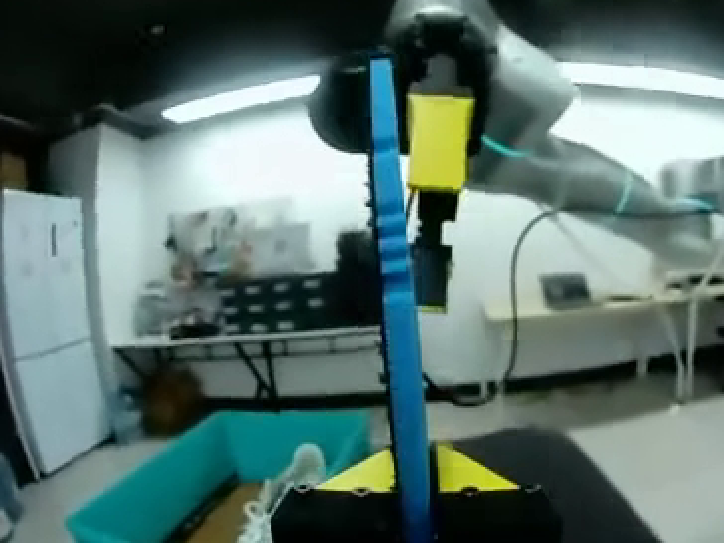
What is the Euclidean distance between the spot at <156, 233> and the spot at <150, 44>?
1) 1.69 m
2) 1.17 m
1
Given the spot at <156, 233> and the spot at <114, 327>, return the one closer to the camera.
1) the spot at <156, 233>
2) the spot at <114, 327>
2
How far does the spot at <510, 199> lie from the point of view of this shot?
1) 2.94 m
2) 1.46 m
1
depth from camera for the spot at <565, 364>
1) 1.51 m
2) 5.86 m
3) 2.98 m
3
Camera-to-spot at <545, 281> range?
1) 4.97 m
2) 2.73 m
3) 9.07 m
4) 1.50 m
2
